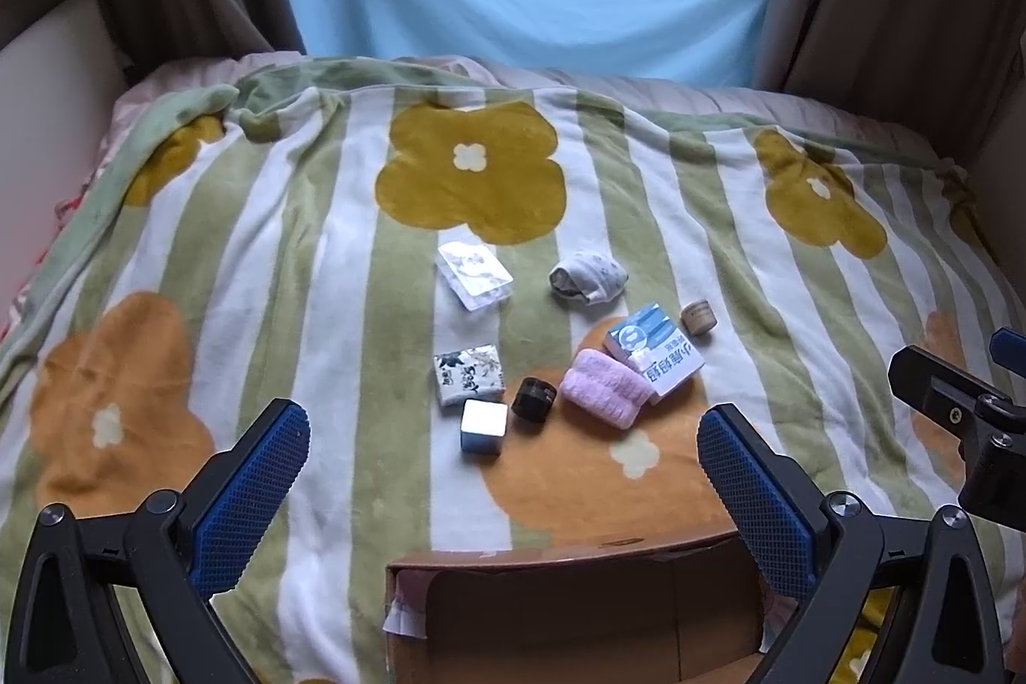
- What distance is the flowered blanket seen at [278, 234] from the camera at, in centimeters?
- Seen from the camera, the flowered blanket seen at [278, 234] lies at a depth of 52.6 cm.
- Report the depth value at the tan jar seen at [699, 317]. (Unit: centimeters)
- The distance from the camera to the tan jar seen at [699, 317] is 49.9 cm.
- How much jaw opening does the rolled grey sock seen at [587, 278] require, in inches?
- The width across the rolled grey sock seen at [587, 278] works out to 2.1 in.
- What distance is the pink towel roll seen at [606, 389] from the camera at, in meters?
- From the viewpoint of this photo, the pink towel roll seen at [606, 389] is 0.430 m away.
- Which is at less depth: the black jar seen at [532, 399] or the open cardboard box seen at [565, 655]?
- Of the black jar seen at [532, 399] and the open cardboard box seen at [565, 655], nearest the camera position is the open cardboard box.
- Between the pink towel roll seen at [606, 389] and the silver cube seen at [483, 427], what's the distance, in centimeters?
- As the crow flies, the pink towel roll seen at [606, 389] to the silver cube seen at [483, 427] is 12.1 cm.
